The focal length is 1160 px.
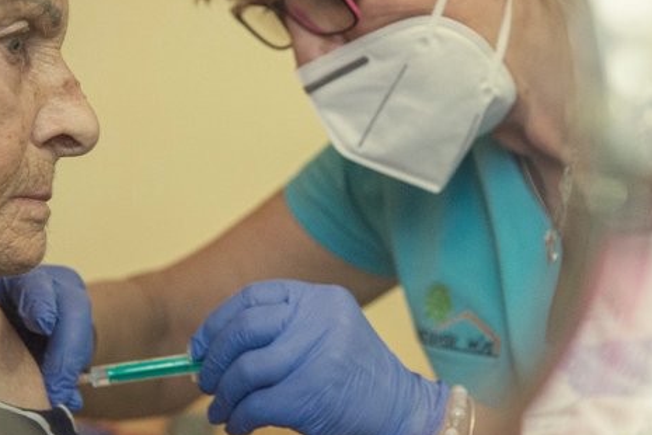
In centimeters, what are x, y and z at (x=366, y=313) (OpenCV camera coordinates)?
(2, 4, 46)

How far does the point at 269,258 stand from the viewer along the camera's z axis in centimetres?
47

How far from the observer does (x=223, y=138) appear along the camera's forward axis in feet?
1.50

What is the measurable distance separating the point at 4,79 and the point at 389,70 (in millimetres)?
145

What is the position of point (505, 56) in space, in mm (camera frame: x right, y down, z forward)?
(71, -63, 451)

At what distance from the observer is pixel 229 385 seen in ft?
1.51

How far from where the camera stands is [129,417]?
0.49m

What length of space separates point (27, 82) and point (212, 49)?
0.07 m

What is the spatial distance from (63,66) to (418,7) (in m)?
0.14

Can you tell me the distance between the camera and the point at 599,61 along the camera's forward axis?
42 centimetres

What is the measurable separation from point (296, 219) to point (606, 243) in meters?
0.13

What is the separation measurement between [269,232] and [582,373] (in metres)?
0.18

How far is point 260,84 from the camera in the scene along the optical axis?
17.7 inches

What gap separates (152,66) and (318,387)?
138mm

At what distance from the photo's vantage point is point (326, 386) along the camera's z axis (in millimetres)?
448

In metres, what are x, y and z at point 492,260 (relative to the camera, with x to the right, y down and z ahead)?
(0.07, 0.02, 0.47)

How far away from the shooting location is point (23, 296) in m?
0.47

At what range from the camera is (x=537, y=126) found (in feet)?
1.49
